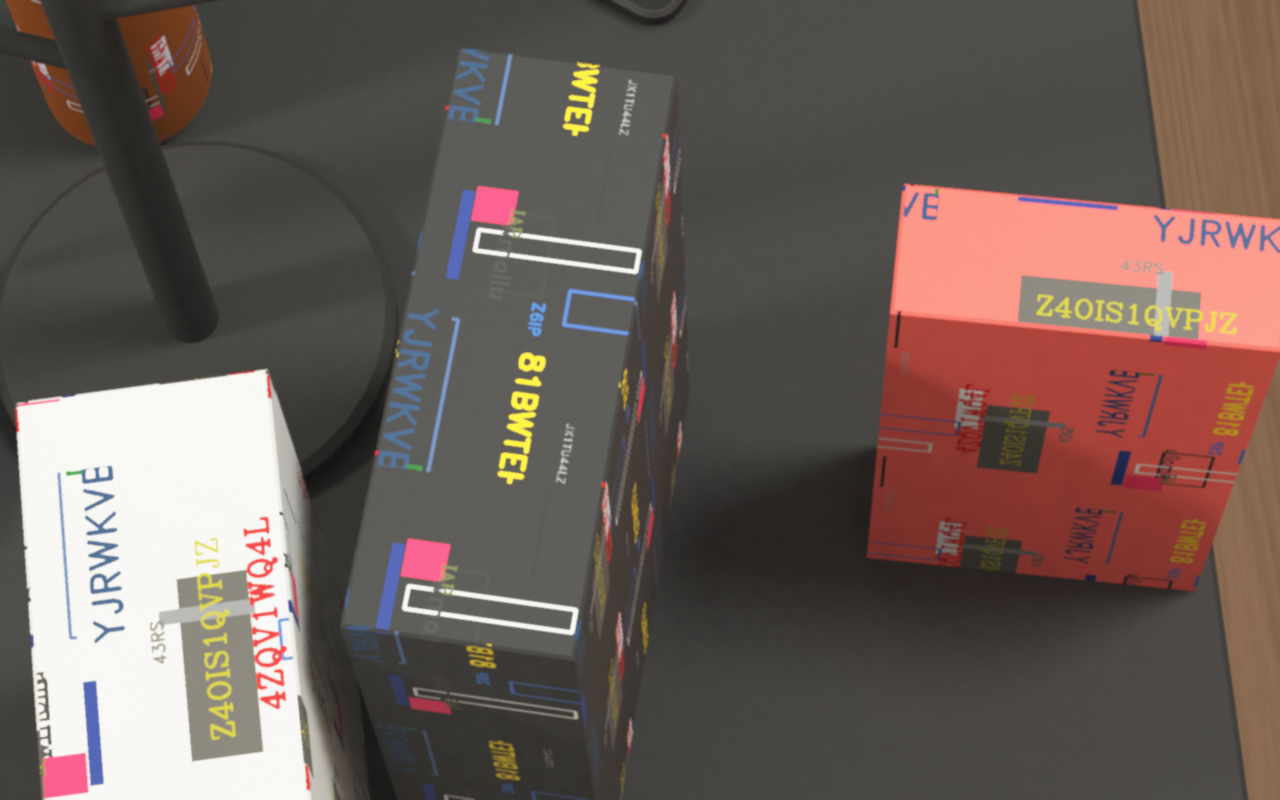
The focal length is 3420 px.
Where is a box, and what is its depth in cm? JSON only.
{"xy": [1070, 384], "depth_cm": 87.8}
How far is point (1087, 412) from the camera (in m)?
0.89
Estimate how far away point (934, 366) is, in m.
0.88
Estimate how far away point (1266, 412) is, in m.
1.90
